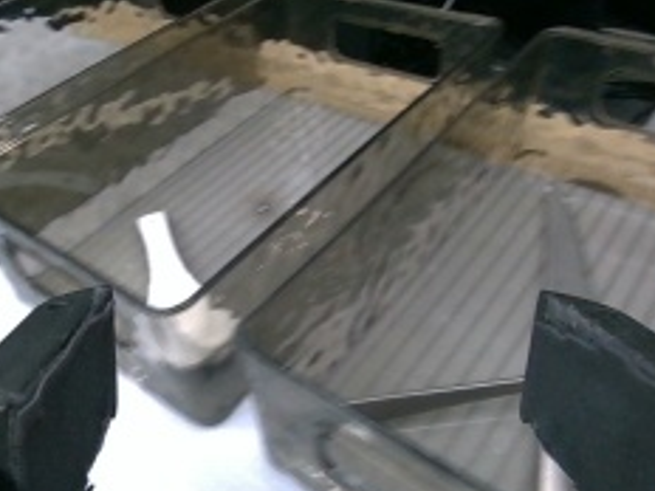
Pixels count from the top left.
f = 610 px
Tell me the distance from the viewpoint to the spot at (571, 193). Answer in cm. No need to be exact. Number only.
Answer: 36
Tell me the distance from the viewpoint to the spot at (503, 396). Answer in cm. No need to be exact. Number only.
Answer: 26
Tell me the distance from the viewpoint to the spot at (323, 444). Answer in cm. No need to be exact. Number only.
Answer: 19
